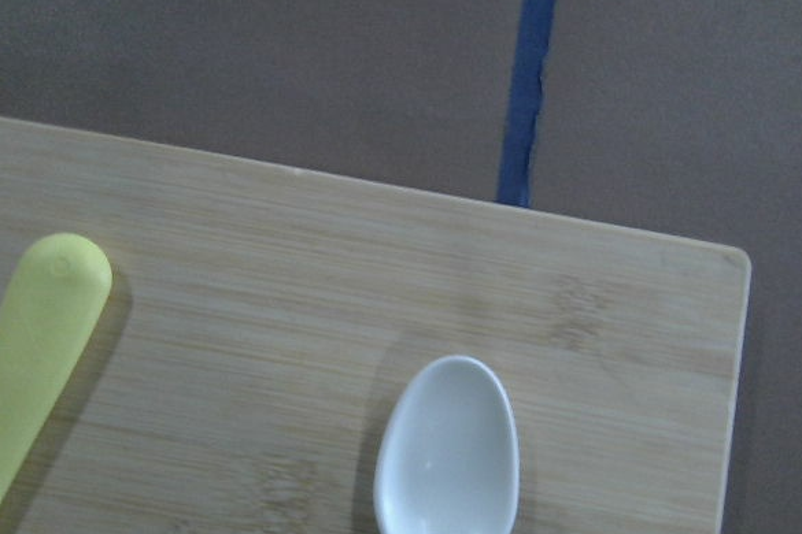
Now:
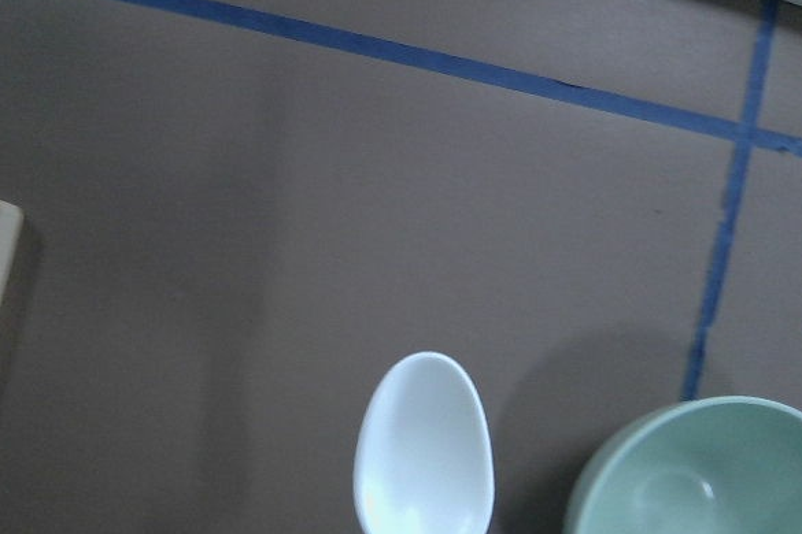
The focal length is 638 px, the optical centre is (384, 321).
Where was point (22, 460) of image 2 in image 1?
out of view
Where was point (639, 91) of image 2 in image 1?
out of view
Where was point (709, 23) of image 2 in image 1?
out of view
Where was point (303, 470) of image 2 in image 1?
out of view
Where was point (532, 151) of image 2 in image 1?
out of view
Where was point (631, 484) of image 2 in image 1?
out of view
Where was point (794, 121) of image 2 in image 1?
out of view
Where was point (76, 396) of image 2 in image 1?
out of view
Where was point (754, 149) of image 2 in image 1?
out of view
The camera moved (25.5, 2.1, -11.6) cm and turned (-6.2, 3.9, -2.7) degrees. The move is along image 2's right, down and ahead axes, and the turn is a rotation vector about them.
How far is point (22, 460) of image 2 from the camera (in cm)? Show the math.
Same point in image 1: out of view, so can't triangulate
Estimated depth ≈ 29.8 cm
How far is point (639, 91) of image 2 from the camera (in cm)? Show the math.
Same point in image 1: out of view, so can't triangulate
Estimated depth ≈ 32.5 cm
